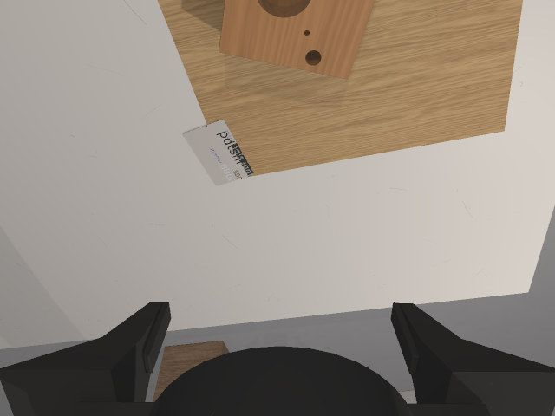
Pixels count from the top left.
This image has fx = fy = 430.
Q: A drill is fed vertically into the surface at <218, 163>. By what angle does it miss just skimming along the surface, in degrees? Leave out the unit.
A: 90
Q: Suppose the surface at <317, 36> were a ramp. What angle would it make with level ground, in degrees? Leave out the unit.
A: 0
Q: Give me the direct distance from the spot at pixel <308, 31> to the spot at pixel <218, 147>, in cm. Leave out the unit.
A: 18.5
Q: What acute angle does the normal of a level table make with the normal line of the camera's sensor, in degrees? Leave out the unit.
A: 43
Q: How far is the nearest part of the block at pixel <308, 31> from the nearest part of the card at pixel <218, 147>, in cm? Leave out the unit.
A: 9.7
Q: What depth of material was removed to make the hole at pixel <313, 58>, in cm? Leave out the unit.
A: 2.9
